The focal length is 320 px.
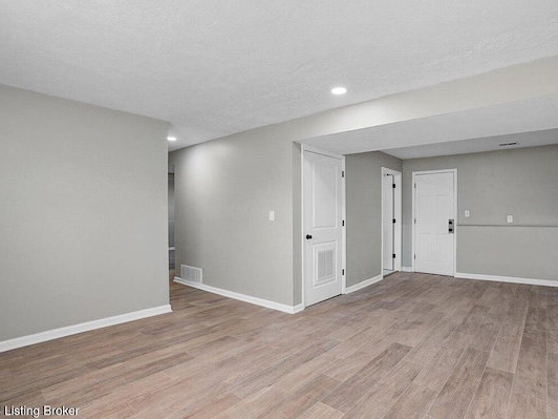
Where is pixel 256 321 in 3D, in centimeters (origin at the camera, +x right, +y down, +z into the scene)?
(-26, 134, 387)

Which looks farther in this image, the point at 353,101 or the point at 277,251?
the point at 277,251

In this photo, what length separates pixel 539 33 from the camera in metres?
2.02

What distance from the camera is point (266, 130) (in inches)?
176

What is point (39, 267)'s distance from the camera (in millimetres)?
3374

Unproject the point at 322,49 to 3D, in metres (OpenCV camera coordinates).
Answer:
(0.33, -1.18, 2.36)

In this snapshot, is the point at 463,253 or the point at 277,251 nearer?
the point at 277,251

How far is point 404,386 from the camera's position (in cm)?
237

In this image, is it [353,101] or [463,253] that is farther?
[463,253]

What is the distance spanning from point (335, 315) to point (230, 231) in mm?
2028

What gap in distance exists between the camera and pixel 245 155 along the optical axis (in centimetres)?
479

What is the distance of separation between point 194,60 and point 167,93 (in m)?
0.88

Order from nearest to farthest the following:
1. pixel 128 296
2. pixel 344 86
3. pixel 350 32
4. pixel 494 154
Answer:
pixel 350 32
pixel 344 86
pixel 128 296
pixel 494 154

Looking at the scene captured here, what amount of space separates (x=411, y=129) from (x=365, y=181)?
223 cm

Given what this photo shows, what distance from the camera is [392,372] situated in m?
2.59

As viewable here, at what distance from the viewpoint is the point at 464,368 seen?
2.61 metres

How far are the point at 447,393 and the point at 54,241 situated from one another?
3.86 m

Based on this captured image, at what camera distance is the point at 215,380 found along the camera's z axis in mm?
2547

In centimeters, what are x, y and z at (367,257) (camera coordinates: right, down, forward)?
(156, 85, 557)

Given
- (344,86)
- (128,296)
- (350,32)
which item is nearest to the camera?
(350,32)

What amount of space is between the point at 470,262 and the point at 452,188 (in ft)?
4.81

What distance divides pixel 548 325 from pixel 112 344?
15.4 ft

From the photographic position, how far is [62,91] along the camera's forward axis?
335 cm
